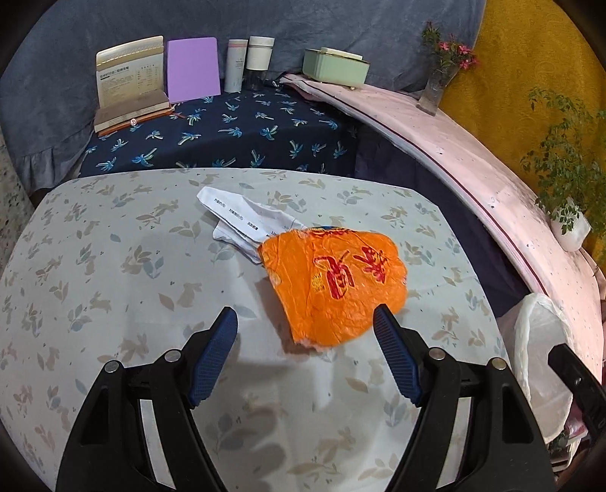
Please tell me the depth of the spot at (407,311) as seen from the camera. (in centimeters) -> 19.5 cm
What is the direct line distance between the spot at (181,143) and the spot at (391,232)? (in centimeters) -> 39.0 cm
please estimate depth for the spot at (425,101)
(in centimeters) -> 75.6 cm
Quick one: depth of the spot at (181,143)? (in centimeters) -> 36.5 cm
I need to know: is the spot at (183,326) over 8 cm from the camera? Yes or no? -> yes
